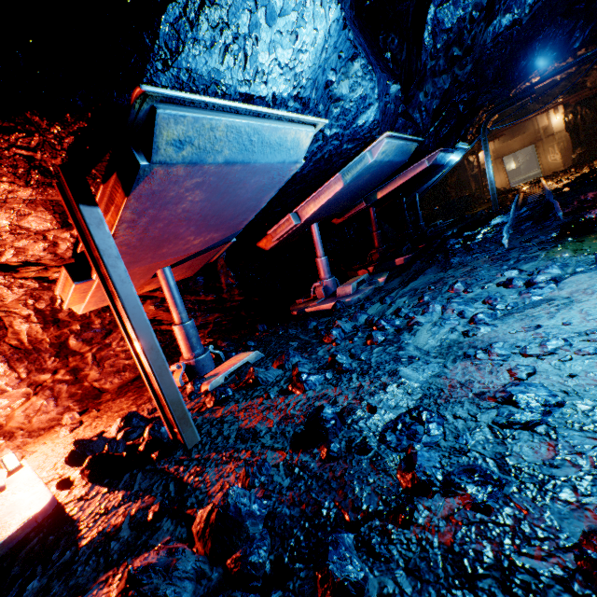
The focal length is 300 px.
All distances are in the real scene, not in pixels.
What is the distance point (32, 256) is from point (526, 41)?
482 inches

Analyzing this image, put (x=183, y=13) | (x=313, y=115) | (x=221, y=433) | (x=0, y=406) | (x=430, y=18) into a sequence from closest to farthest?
(x=183, y=13) < (x=221, y=433) < (x=313, y=115) < (x=0, y=406) < (x=430, y=18)

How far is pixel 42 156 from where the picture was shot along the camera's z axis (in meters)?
1.68

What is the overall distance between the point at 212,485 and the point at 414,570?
1.18 m

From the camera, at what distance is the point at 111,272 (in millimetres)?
1919

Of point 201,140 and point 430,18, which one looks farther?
point 430,18

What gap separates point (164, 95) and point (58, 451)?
3.59m

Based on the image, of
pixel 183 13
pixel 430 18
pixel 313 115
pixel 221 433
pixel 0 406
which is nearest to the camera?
pixel 183 13

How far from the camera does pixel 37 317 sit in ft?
14.0

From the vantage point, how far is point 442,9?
436 cm

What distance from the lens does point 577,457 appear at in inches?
46.9

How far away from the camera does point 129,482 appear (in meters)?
2.01

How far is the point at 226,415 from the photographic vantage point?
250cm

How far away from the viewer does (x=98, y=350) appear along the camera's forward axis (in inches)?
198

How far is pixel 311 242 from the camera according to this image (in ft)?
32.5

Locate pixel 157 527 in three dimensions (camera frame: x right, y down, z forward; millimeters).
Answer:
(-776, 1257, 1639)

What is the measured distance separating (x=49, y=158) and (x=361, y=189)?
15.5 feet

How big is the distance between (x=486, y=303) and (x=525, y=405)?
196 cm

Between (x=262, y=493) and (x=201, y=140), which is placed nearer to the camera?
(x=262, y=493)

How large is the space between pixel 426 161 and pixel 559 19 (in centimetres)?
608

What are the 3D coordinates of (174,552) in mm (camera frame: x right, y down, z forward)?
(-541, 1113, 1307)

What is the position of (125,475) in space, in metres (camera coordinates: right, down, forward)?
(-1.22, 1.25, 2.10)
